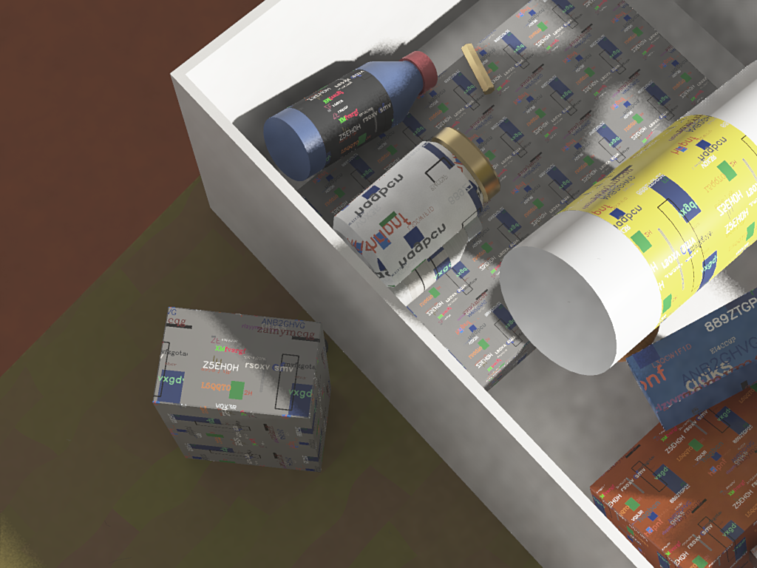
The Euclidean distance from the jar at (418, 205) to the bottle at (346, 114) measures 11cm.
Judging by eye, the box at (244, 388) is 91cm from the camera.
Comparing how far the surface at (307, 208) and the surface at (186, 246) are from the camera, the nearer is the surface at (307, 208).
The jar at (418, 205) lies at roughly 94cm from the camera.
As for the surface at (32, 138) and the surface at (447, 72), the farther away is the surface at (32, 138).
Judging by eye, the bottle at (346, 114) is 101cm from the camera.
Seen from the camera, the surface at (539, 353) lies at a depth of 108cm.
